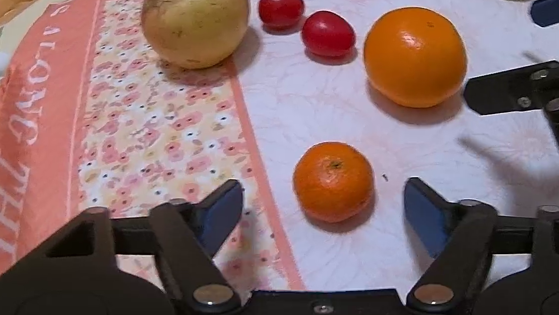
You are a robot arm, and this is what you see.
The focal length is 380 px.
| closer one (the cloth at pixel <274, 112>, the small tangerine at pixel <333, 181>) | small tangerine |
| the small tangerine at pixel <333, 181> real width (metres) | 0.04 |
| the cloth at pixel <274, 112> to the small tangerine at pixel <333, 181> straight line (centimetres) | 7 |
